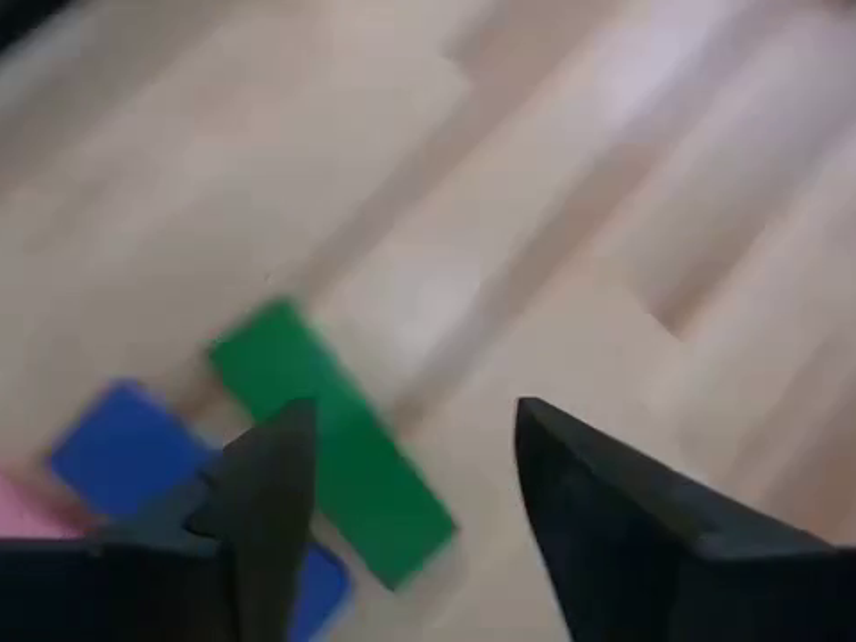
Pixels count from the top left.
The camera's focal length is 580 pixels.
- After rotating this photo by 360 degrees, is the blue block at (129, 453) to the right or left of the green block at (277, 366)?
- left
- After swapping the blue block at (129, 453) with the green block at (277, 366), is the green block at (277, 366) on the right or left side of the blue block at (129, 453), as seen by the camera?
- left
